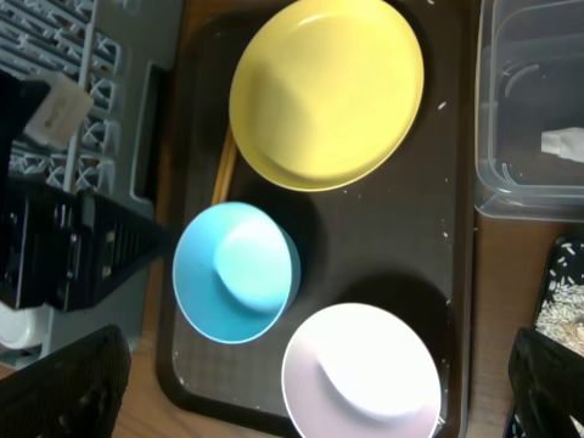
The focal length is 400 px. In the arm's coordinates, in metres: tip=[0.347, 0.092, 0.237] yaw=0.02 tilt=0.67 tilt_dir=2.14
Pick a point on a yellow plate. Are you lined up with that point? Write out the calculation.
Yellow plate: at (326, 86)
Where the gripper would land if lowered vertically: (429, 297)
Offset right in the image: about -0.086 m
Offset up in the image: about 0.191 m
Image right, in the arm's axes = (cos(yaw), sin(yaw)) = (cos(0.02), sin(0.02)) = (1.000, 0.020)
Image up, in the arm's axes = (-sin(yaw), cos(yaw)) = (-0.020, 1.000)
Move = offset right * image right + offset up * image up = -0.086 * (1.000, 0.020) + 0.191 * (-0.020, 1.000) = (-0.090, 0.189) m
Target = tip + move = (0.347, 0.092) + (-0.090, 0.189) = (0.257, 0.281) m
Distance to move = sqrt((-0.090)^2 + 0.189^2) = 0.209 m
Lined up (within 0.02 m)? 0.209 >= 0.02, so no
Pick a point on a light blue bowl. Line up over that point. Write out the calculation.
Light blue bowl: at (237, 265)
Where the gripper would land if lowered vertically: (429, 297)
Offset right in the image: about -0.178 m
Offset up in the image: about 0.025 m
Image right, in the arm's axes = (cos(yaw), sin(yaw)) = (cos(0.02), sin(0.02)) = (1.000, 0.020)
Image up, in the arm's axes = (-sin(yaw), cos(yaw)) = (-0.020, 1.000)
Move = offset right * image right + offset up * image up = -0.178 * (1.000, 0.020) + 0.025 * (-0.020, 1.000) = (-0.178, 0.021) m
Target = tip + move = (0.347, 0.092) + (-0.178, 0.021) = (0.169, 0.113) m
Distance to move = sqrt((-0.178)^2 + 0.021^2) = 0.179 m
Lined up before the move (within 0.02 m)? 0.179 >= 0.02, so no
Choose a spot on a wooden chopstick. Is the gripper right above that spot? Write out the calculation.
Wooden chopstick: at (229, 145)
Where the gripper would land if lowered vertically: (429, 297)
Offset right in the image: about -0.190 m
Offset up in the image: about 0.146 m
Image right, in the arm's axes = (cos(yaw), sin(yaw)) = (cos(0.02), sin(0.02)) = (1.000, 0.020)
Image up, in the arm's axes = (-sin(yaw), cos(yaw)) = (-0.020, 1.000)
Move = offset right * image right + offset up * image up = -0.190 * (1.000, 0.020) + 0.146 * (-0.020, 1.000) = (-0.193, 0.142) m
Target = tip + move = (0.347, 0.092) + (-0.193, 0.142) = (0.154, 0.234) m
Distance to move = sqrt((-0.193)^2 + 0.142^2) = 0.240 m
Lined up (within 0.02 m)? 0.240 >= 0.02, so no
